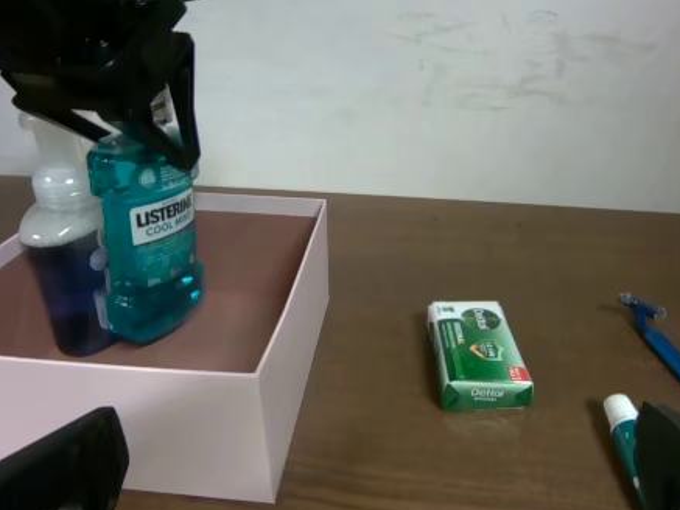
Suppose the green soap pack at column 481, row 363 leans over sideways onto the blue soap bottle at column 142, row 188. Which side of the green soap pack at column 481, row 363 should be propped, right or left, camera's view?
left
Using column numbers that increase to the right, is the column of the green soap pack at column 481, row 363 the smaller number compared with the blue soap bottle at column 142, row 188?
no
If the photo is rotated 90 degrees clockwise, which ends up farther left: the blue soap bottle at column 142, row 188 or the green soap pack at column 481, row 363?
the green soap pack
